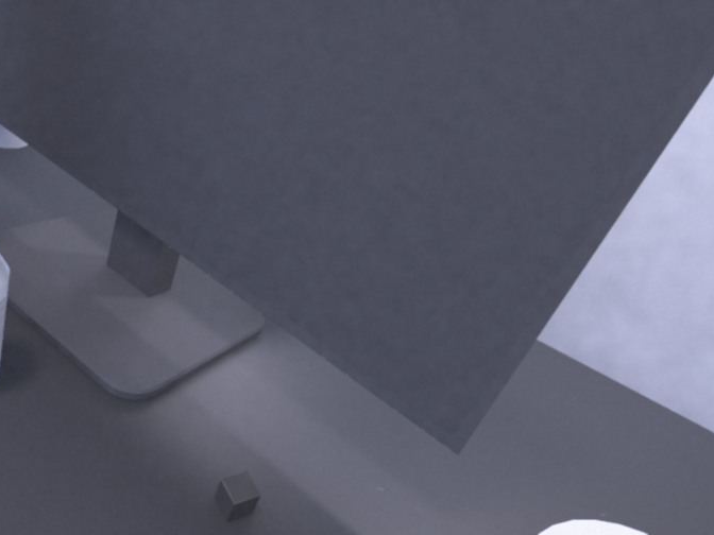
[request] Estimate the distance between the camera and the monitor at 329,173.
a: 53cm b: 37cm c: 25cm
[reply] b
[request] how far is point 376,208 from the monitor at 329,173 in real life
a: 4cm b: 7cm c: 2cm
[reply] a
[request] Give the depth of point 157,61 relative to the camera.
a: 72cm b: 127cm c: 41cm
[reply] c
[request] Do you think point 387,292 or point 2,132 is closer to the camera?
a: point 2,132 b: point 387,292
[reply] b
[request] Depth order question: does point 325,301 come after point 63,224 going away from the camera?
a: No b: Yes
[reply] a
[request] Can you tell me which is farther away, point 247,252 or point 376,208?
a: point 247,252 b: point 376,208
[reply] a
